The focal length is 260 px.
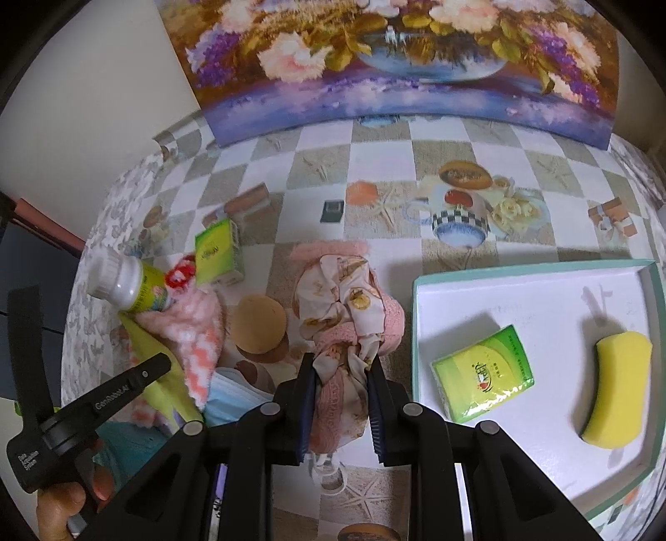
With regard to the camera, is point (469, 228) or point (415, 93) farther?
point (415, 93)

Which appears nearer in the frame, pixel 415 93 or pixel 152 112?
pixel 415 93

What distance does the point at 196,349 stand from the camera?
18.3 centimetres

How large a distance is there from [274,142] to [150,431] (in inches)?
14.78

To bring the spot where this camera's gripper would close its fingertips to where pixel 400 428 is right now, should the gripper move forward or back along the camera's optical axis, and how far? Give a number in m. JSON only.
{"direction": "back", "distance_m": 0.060}

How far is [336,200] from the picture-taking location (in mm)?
232

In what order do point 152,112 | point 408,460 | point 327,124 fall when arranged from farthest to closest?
point 152,112 > point 327,124 > point 408,460

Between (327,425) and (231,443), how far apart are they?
0.043 metres

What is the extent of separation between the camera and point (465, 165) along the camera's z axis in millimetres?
210

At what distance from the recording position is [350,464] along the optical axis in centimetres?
16.5

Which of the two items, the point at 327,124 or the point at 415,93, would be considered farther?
the point at 327,124

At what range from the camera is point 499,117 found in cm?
21.0

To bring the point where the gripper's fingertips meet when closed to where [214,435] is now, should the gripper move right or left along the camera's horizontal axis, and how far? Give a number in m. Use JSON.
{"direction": "left", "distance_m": 0.039}

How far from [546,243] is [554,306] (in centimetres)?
5.9

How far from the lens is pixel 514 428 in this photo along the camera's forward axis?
0.138 meters

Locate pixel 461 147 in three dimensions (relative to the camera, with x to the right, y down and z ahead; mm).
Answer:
(131, -153, 216)

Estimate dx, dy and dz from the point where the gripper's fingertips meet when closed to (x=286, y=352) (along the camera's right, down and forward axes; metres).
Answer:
(-0.043, 0.013, 0.074)

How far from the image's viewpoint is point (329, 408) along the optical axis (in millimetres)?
95

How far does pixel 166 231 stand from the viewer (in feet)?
0.968

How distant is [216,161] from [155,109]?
0.258 metres

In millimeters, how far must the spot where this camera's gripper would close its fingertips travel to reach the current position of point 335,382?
32

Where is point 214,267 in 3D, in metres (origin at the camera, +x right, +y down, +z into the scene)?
(-0.115, -0.023, 0.219)

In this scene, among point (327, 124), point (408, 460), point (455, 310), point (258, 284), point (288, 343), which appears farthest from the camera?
point (327, 124)

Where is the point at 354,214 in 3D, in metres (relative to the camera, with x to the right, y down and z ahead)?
(0.015, -0.071, 0.223)

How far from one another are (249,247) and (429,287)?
0.173 m

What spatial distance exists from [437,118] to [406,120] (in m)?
0.039

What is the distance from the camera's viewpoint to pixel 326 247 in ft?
0.413
